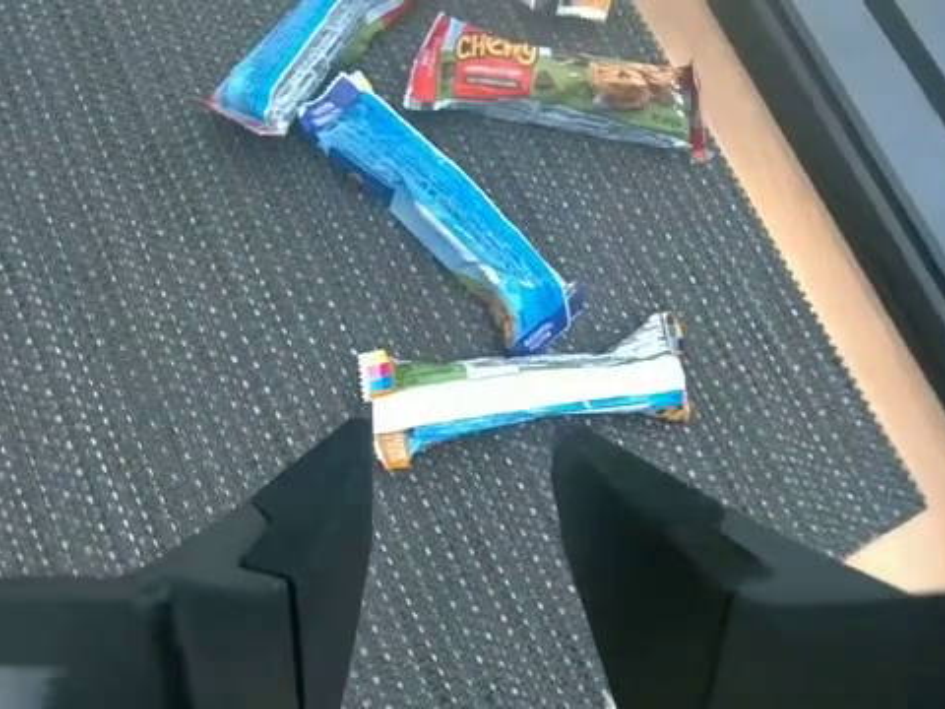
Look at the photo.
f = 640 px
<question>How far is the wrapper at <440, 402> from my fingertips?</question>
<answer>118 mm</answer>
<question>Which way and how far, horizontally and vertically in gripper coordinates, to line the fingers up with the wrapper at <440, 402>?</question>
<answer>right by 2 mm, down by 40 mm</answer>
